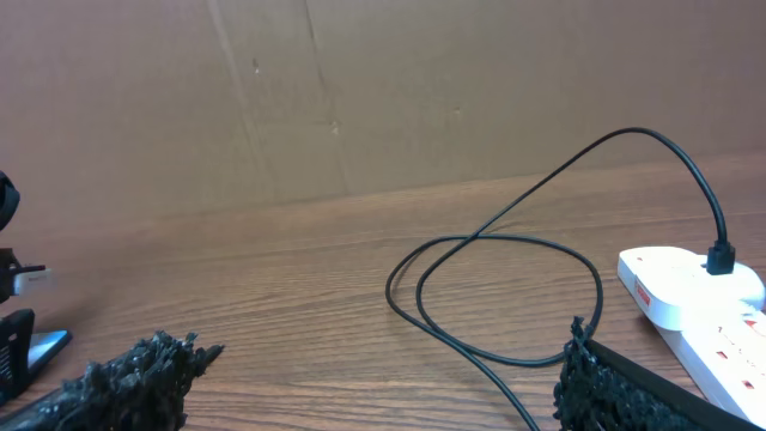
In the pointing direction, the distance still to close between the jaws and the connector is 6.1 in.
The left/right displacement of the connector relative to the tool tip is 9.1 in right.
